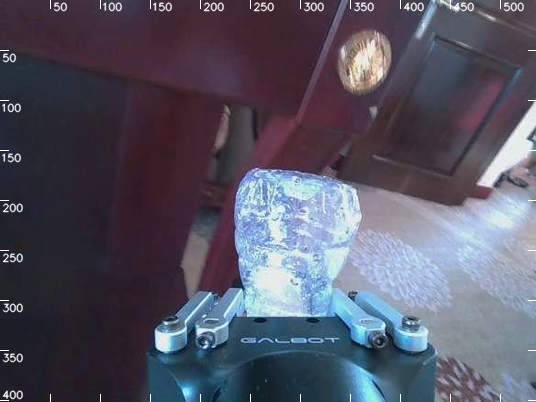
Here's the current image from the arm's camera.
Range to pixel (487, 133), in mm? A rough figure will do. 1995 mm
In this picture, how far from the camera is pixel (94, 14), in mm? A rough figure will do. 240 mm
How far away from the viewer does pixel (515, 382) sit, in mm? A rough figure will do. 1073 mm
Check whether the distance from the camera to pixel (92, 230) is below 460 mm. no
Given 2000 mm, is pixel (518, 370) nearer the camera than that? yes
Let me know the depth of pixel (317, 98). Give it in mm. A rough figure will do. 279 mm
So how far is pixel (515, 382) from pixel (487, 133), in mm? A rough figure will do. 1381 mm
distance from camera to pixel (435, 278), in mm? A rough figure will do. 1418 mm
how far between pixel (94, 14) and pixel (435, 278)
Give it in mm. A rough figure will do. 1475 mm
